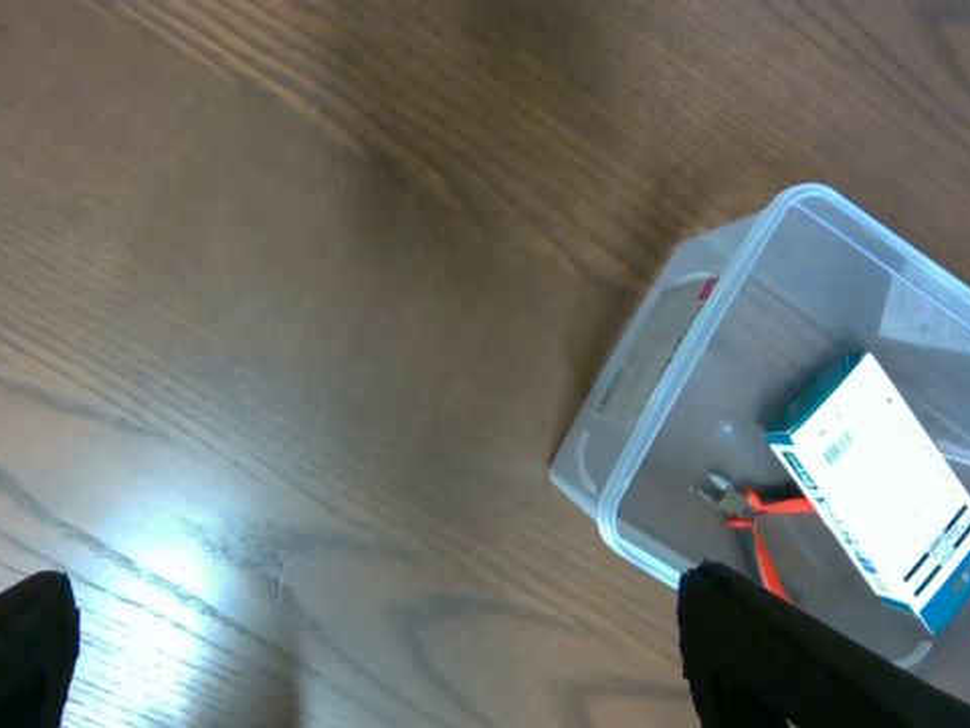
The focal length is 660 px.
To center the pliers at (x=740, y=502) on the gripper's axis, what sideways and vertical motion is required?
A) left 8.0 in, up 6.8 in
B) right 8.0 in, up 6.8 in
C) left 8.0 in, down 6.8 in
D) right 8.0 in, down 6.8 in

D

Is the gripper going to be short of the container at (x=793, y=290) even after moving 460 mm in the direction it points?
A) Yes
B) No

B

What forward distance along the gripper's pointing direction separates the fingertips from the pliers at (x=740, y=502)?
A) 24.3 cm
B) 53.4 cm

A

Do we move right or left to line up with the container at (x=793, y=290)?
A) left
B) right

B

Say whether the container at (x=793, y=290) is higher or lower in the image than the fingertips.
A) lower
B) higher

B

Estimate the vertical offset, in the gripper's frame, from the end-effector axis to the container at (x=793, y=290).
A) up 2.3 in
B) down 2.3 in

B

